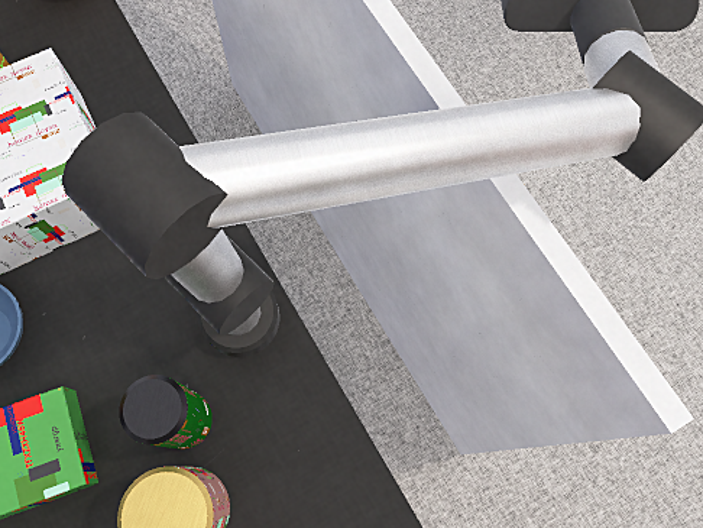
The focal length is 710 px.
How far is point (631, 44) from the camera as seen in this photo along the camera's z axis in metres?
0.483

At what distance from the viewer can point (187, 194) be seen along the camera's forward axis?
33.0 cm

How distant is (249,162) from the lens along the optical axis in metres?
0.355

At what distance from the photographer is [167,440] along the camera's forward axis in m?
0.539

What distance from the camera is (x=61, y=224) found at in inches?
26.37

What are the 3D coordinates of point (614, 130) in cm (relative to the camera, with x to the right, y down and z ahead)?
(15.9, -8.1, 43.3)

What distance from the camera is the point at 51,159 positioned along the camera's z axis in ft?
2.100

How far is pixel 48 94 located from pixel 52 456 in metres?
0.335

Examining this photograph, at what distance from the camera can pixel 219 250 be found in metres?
0.437

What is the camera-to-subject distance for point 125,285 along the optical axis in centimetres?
70.4

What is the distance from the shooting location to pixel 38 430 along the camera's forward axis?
626 millimetres

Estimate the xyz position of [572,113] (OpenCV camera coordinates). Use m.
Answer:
(0.131, -0.090, 0.422)

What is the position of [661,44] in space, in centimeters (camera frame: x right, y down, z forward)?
(66.9, -47.6, 153.9)
